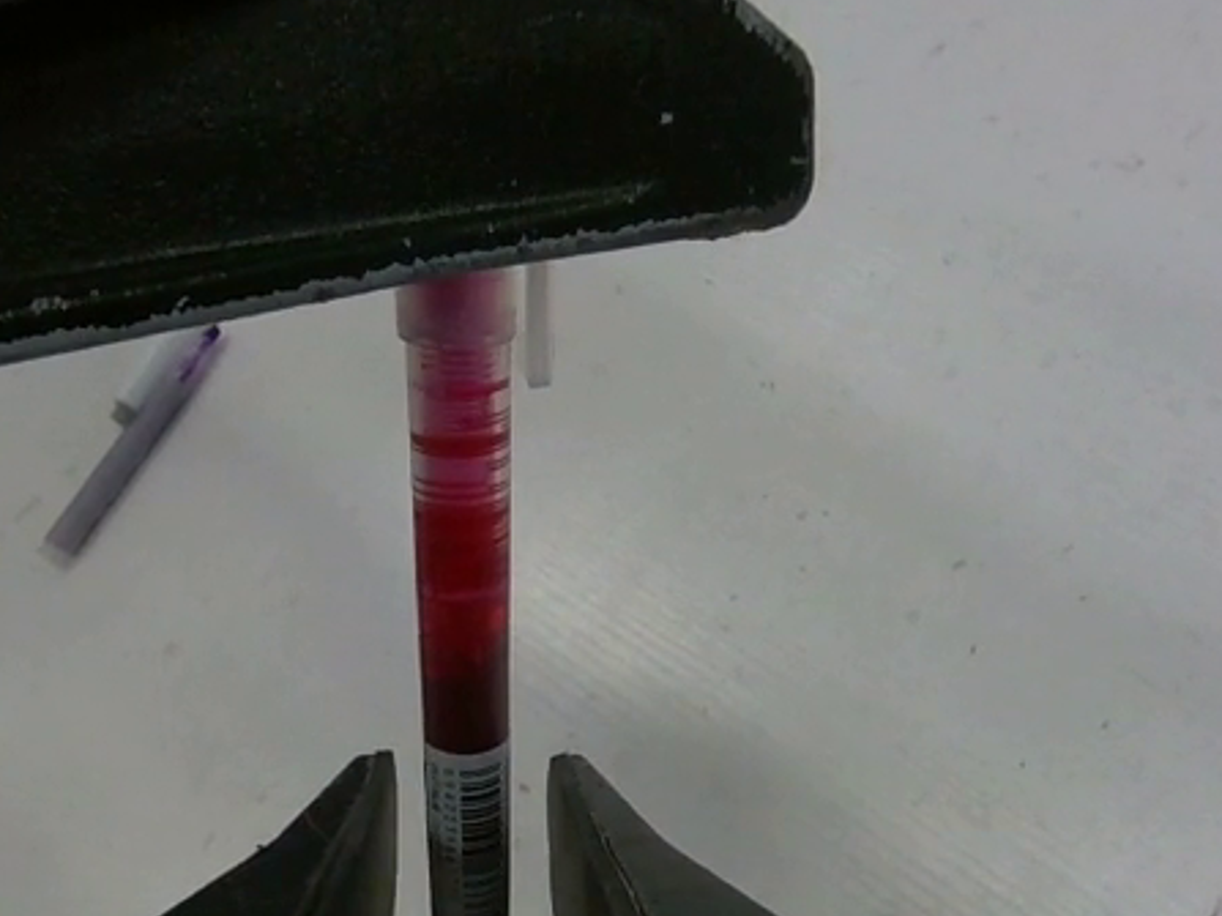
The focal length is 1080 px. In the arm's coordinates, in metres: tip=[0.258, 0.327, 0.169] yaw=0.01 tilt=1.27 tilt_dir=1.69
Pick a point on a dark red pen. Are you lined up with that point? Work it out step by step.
Dark red pen: pixel (460, 567)
Going straight down, the gripper lands at: (665, 880)
Offset right in the picture ≈ 0.015 m (measured parallel to the ground, though from here the point appears left of the landing spot)
Offset up in the picture ≈ 0.005 m
Picture right, in the arm's axes = (cos(yaw), sin(yaw)) = (cos(0.01), sin(0.01)) = (1.000, 0.010)
Picture up, in the arm's axes = (-sin(yaw), cos(yaw)) = (-0.010, 1.000)
Move = offset right × picture right + offset up × picture up = 0.015 × (1.000, 0.010) + 0.005 × (-0.010, 1.000) = (0.015, 0.005) m
Goal = tip + move = (0.258, 0.327) + (0.015, 0.005) = (0.273, 0.332) m
Distance to move = √(0.015² + 0.005²) = 0.016 m
Lined up (within 0.02 m)? 0.016 < 0.02, so yes
